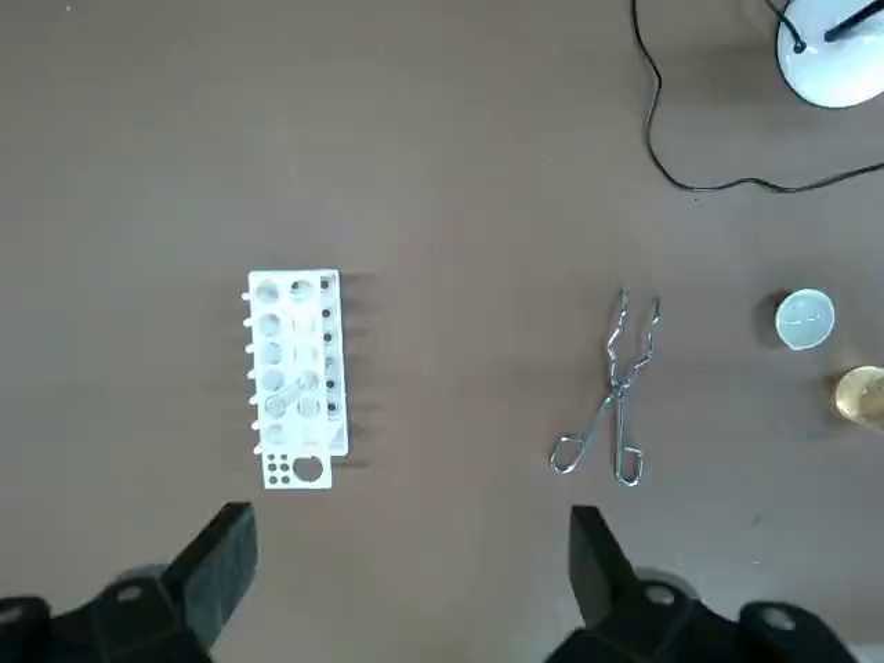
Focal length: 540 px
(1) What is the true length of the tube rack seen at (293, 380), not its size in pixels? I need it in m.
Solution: It's 0.220 m long.
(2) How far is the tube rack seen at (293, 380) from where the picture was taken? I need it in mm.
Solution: Around 539 mm.
